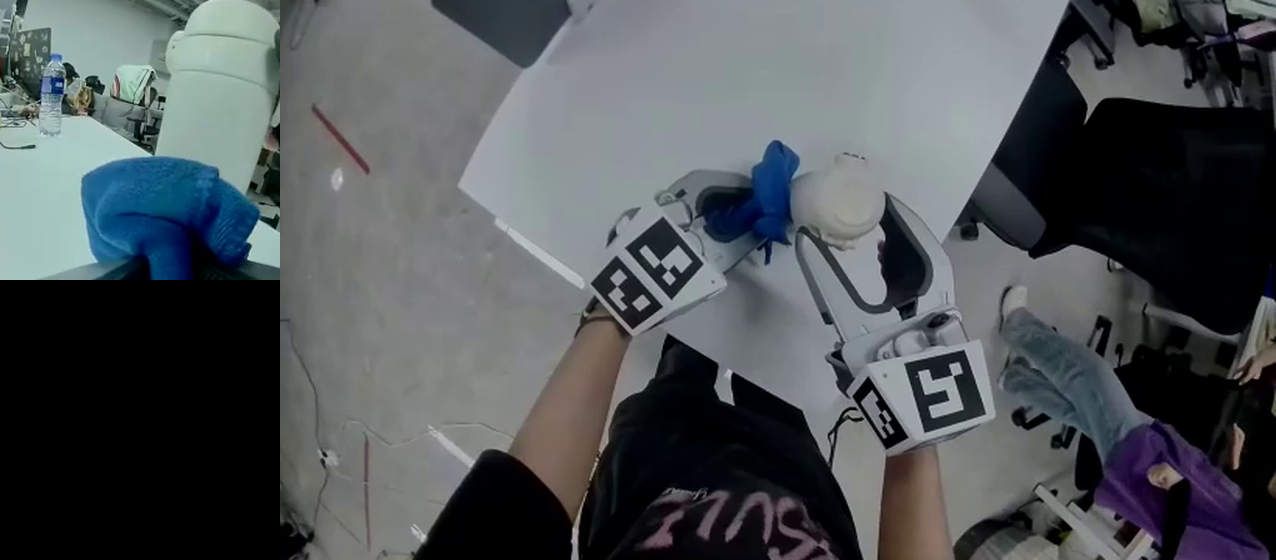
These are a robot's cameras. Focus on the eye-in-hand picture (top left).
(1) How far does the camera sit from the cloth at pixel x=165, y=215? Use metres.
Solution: 0.08 m
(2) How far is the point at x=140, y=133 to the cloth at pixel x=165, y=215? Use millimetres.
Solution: 1717 mm
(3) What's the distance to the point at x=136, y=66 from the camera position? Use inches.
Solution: 78 in
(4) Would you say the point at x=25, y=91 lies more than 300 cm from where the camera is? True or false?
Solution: false
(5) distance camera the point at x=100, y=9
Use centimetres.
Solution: 311 cm
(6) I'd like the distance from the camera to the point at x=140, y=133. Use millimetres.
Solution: 1798 mm
